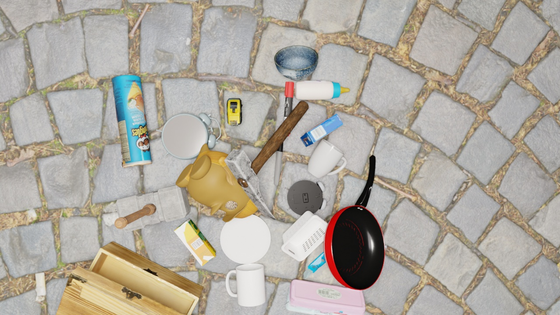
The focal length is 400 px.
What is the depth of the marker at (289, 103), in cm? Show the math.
Edge pixels: (287, 81), (285, 119)
Physical span across the line of sight ≈ 10.2 cm
Apparent span = √((287 - 285)² + (119 - 81)²) = 38 px
Distance = focal length · physical span / apparent span = 400 · 10.2 / 38 = 107.4 cm
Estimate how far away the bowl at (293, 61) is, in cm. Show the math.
Edge pixels: (274, 60), (318, 60)
Physical span across the line of sight ≈ 11.6 cm
Apparent span = 318 - 274 = 44 px
Distance = focal length · physical span / apparent span = 400 · 11.6 / 44 = 105.5 cm
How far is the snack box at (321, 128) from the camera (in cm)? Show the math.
Edge pixels: (302, 142), (340, 118)
Physical span across the line of sight ≈ 11.2 cm
Apparent span = √((340 - 302)² + (142 - 118)²) = 45 px
Distance = focal length · physical span / apparent span = 400 · 11.2 / 45 = 99.6 cm
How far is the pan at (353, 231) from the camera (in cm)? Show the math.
Edge pixels: (369, 157), (381, 270)
Physical span across the line of sight ≈ 29.8 cm
Apparent span = √((381 - 369)² + (270 - 157)²) = 114 px
Distance = focal length · physical span / apparent span = 400 · 29.8 / 114 = 104.6 cm
